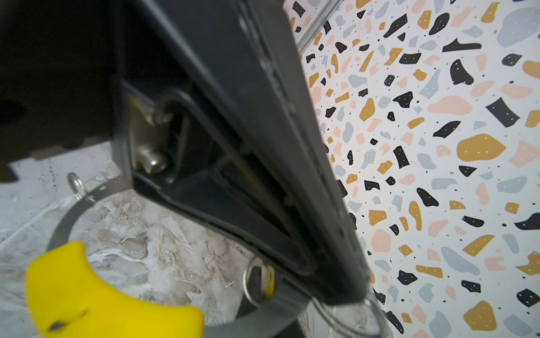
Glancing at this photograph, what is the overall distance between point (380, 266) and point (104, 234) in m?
0.636

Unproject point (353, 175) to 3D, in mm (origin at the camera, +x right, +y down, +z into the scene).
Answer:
(280, 26, 602)

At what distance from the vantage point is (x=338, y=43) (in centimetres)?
65.0

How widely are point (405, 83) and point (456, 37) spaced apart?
0.117 meters

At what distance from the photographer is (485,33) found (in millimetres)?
396

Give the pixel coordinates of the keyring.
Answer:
(63, 222)

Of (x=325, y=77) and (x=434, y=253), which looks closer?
(x=434, y=253)

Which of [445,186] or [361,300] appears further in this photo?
[445,186]

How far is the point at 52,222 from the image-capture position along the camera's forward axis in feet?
0.760

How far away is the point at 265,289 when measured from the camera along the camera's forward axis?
0.088 meters

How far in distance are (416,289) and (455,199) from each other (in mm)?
227

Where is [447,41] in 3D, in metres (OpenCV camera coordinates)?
(0.422, -0.271, 0.438)

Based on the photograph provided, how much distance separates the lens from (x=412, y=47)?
48.9 cm

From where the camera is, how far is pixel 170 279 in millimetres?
273

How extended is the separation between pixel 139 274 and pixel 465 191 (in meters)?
0.633

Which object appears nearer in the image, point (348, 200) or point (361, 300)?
point (361, 300)

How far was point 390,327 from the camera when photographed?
0.507 metres

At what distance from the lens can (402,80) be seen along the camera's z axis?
1.654 ft
